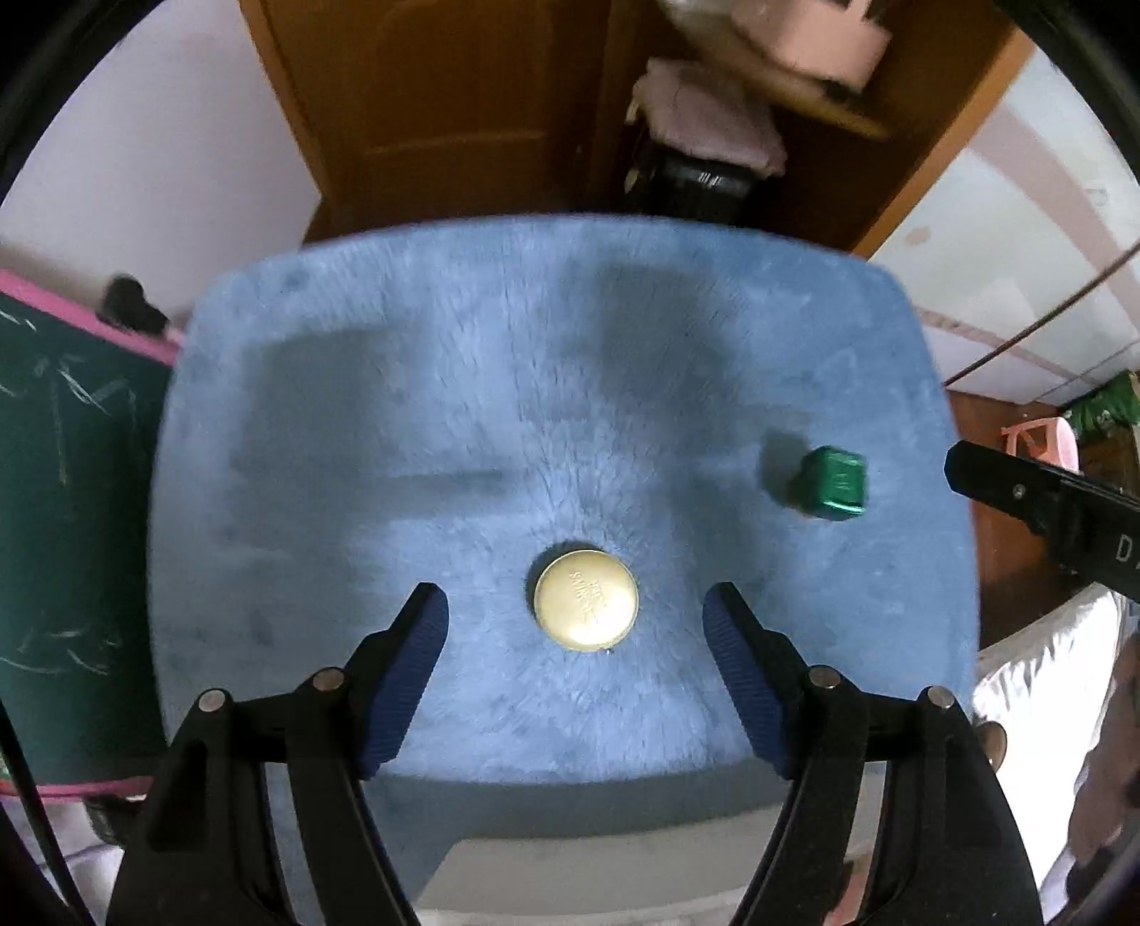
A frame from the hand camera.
To approach the small green square box near (832, 481), should a gripper at the image's centre head right or left in the picture? Answer in JSON. -> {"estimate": "right"}
Which side edge, left or right, could the small green square box near (832, 481) reach with the shorter sideways trip? Answer in JSON. -> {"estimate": "right"}
